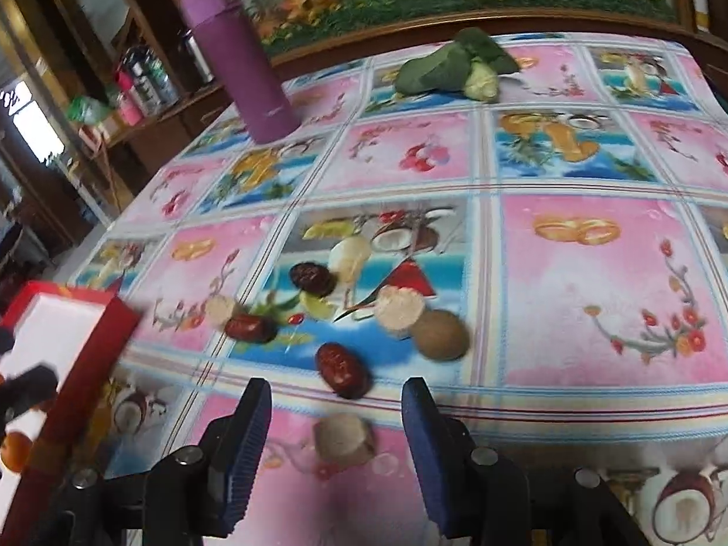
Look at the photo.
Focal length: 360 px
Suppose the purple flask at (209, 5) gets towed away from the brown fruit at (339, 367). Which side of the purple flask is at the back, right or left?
right
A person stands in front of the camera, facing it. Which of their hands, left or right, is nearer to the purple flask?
right
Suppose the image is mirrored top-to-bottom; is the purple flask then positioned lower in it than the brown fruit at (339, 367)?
yes
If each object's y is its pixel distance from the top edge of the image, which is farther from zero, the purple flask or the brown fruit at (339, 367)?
the brown fruit
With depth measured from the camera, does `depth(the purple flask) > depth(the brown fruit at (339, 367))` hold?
yes
